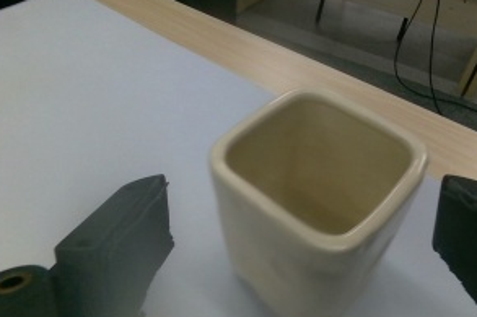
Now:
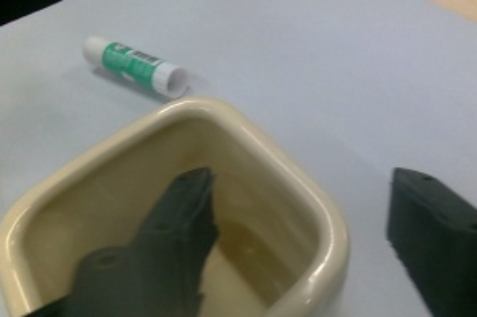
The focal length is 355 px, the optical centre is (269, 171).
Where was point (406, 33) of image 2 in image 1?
[162, 71]
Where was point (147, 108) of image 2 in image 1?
out of view
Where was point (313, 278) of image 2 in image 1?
moved
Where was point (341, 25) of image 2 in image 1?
[115, 69]
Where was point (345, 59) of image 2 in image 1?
[113, 93]
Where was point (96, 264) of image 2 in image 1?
on the gripper
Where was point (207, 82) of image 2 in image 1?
out of view
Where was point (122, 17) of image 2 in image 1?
out of view
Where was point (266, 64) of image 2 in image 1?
[48, 101]
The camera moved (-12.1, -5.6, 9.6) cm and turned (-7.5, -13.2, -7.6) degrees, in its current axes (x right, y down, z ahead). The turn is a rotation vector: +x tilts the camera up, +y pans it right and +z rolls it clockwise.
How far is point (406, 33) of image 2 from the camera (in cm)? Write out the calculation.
Same point in image 1: (162, 71)
Lens distortion: small
Corrected for the turn = (162, 71) rotated by (7.5, 13.2, 7.6) degrees = (261, 15)
Parallax in x = 261 − 406 = -145 px
Pixels from centre = 261 − 269 = -8 px
Depth = (focal length × move right − pixels from centre × move ahead) / parallax = (355 × (-12.1) − (-8) × 9.6) / (-145) = (-4295.5 − (-76.8)) / (-145) = -4218.7 / (-145) = 29.1 cm
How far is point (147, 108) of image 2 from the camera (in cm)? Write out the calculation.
Same point in image 1: out of view, so can't triangulate
Depth by eye ≈ 27.4 cm
